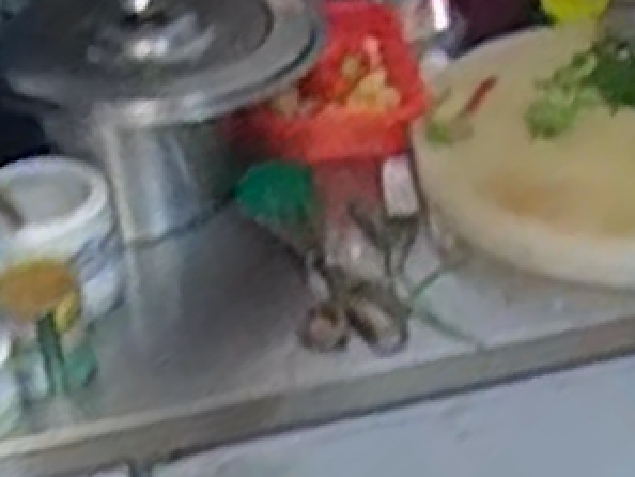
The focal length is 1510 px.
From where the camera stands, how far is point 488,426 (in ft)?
4.045

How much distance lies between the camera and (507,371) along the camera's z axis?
119.7 cm

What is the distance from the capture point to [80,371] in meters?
1.142

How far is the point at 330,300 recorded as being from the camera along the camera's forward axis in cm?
120.3

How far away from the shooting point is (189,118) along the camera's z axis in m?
1.278

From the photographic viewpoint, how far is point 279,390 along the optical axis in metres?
1.166

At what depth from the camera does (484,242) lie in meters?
1.254

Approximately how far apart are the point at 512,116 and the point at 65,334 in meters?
0.445

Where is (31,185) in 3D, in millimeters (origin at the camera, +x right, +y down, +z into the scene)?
(-216, -40, 1156)

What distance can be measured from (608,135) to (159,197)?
39.4 centimetres

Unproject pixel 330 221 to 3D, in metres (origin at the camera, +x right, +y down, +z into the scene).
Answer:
(0.012, -0.015, 1.334)

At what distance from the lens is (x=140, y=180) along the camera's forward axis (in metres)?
1.327

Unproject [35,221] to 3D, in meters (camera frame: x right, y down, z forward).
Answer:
(-0.214, -0.012, 1.160)

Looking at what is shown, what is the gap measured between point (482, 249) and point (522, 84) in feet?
0.646

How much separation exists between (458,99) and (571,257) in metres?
0.206

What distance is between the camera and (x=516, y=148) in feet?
4.226
